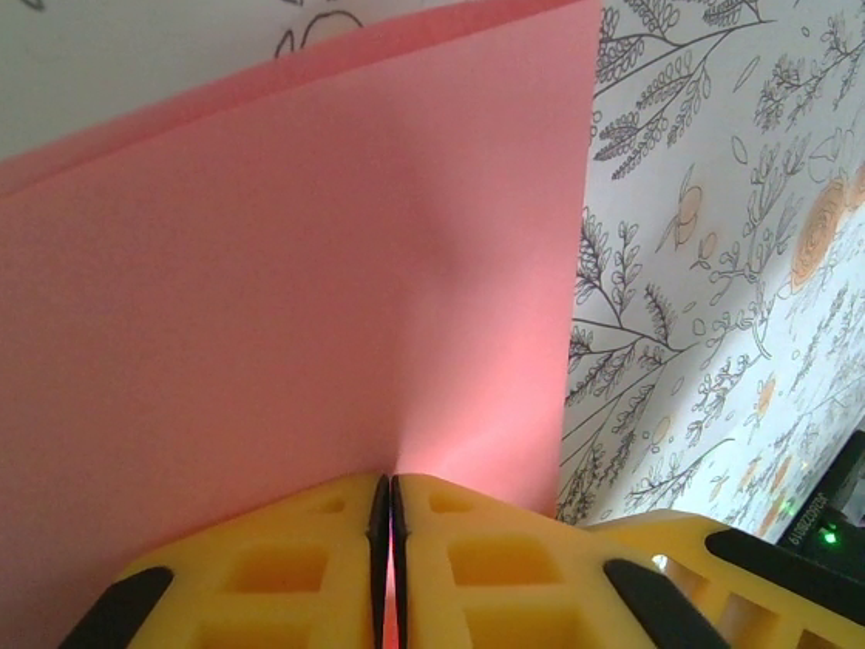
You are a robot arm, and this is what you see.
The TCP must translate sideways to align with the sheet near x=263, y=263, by 0.5 in to the left.
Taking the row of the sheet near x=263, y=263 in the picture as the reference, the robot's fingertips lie below it.
